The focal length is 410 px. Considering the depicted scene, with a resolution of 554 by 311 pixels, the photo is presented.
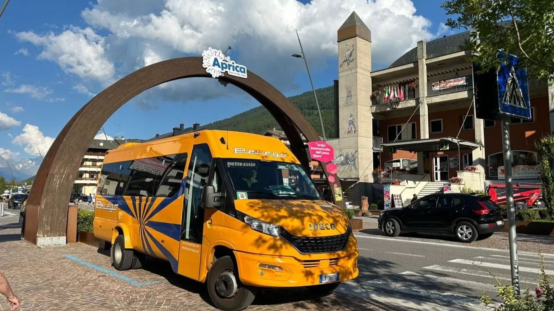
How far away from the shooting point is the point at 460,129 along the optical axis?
113 feet

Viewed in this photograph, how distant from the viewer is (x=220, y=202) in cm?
591

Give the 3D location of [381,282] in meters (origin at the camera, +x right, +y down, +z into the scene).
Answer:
(1.99, 2.42, 7.79)

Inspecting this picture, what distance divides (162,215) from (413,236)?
11.8m

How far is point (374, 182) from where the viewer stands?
37.2 metres

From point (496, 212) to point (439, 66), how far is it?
24499 millimetres

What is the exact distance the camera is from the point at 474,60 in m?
4.50

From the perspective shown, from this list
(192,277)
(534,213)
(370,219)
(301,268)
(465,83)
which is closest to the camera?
(301,268)

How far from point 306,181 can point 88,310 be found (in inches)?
152

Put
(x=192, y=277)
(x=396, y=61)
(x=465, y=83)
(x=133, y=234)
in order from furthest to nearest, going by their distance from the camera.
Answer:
(x=396, y=61)
(x=465, y=83)
(x=133, y=234)
(x=192, y=277)

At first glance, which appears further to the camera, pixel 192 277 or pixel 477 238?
pixel 477 238

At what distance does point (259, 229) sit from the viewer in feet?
18.0

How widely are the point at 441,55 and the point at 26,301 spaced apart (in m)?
35.6

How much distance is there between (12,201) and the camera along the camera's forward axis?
4962 cm

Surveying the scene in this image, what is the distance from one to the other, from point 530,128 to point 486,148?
3.60 meters

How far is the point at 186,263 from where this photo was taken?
6.65 m

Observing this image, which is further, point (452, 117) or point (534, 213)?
point (452, 117)

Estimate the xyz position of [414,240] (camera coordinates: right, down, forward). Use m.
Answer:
(5.03, 3.09, 14.97)

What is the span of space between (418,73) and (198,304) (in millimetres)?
35304

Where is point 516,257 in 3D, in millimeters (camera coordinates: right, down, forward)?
(2350, 1004, 4023)

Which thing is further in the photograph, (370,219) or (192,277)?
(370,219)

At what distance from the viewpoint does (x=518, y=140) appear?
32271mm

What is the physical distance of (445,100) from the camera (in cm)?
3354
